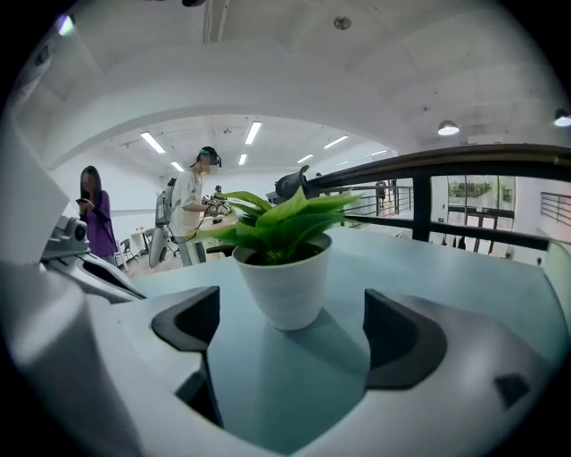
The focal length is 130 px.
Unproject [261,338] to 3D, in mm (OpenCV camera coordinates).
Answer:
(-34, 136, 130)

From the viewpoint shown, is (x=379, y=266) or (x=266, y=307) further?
(x=379, y=266)

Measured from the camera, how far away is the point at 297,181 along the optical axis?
0.72 m

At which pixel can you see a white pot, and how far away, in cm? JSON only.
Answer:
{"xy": [286, 284], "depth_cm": 10.5}

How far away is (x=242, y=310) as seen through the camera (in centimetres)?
18.0

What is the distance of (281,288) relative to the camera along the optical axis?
0.11 metres

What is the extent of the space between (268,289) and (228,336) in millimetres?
107

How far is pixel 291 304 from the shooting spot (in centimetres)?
11.6

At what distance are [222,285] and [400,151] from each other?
17.089 ft

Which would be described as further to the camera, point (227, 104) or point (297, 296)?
point (227, 104)

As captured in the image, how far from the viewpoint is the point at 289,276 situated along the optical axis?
102 mm

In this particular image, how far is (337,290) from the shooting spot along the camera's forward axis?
19.9cm

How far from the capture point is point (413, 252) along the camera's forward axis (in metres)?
0.25

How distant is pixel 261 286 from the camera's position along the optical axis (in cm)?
11.0

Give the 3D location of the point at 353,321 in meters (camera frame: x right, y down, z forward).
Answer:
(0.078, 0.119, 0.135)

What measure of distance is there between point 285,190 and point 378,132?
3381mm

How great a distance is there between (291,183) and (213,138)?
462.2 cm

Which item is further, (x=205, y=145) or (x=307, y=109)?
(x=205, y=145)
